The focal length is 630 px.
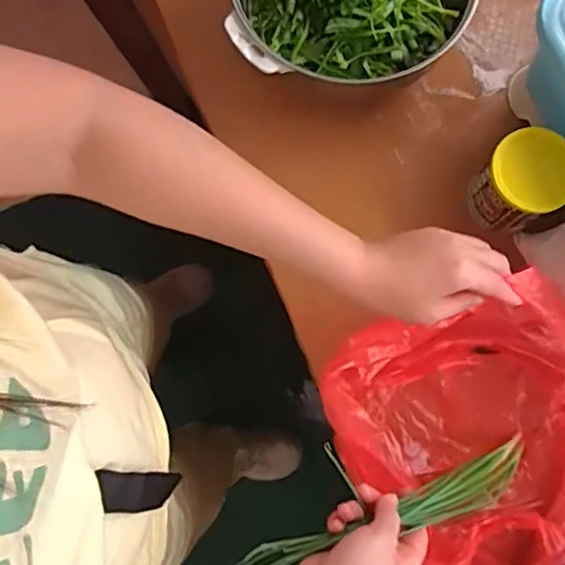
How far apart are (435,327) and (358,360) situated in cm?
7.7

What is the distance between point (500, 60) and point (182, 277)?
0.90 meters

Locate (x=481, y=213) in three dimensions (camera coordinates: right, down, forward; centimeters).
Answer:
(19.7, -6.9, 60.3)

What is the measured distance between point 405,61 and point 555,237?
0.730 feet

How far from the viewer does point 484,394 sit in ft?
2.06

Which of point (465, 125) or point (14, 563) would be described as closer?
point (14, 563)

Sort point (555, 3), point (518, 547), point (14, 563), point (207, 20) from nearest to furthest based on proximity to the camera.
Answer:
point (14, 563)
point (555, 3)
point (518, 547)
point (207, 20)

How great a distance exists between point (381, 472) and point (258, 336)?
85.4 centimetres

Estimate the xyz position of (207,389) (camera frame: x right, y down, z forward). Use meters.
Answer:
(-0.156, 0.222, 1.395)

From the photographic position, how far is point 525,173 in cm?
53.5

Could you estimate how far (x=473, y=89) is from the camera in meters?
0.66

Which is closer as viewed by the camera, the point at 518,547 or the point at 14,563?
the point at 14,563

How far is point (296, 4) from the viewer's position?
0.56 meters

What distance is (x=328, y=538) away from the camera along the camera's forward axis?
19.35 inches

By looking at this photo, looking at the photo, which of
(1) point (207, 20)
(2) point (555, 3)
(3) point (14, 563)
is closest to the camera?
(3) point (14, 563)

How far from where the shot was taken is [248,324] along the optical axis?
4.641ft

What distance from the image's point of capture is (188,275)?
1.41m

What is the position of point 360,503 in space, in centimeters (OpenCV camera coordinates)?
(6.2, 17.0, 51.1)

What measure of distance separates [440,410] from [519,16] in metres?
0.44

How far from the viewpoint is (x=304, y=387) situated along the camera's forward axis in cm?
137.7

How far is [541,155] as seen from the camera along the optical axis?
530 mm

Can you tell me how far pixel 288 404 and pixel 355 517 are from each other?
34.55 inches
